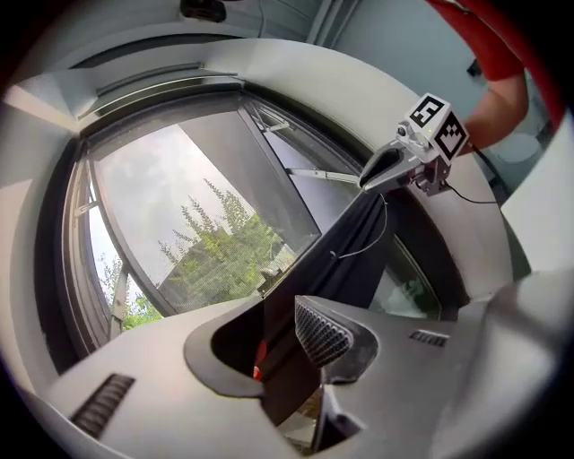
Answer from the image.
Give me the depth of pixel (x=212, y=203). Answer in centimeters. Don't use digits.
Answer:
Forty-five centimetres
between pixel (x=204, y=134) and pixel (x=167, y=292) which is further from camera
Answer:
Pixel (x=204, y=134)
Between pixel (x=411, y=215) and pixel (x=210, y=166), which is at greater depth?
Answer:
Pixel (x=210, y=166)
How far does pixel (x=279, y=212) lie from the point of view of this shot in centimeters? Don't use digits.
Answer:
Sixty centimetres
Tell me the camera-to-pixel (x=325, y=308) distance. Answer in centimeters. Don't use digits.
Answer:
Eight centimetres
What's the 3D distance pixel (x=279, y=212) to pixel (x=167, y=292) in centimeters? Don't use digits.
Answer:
Fifty-two centimetres
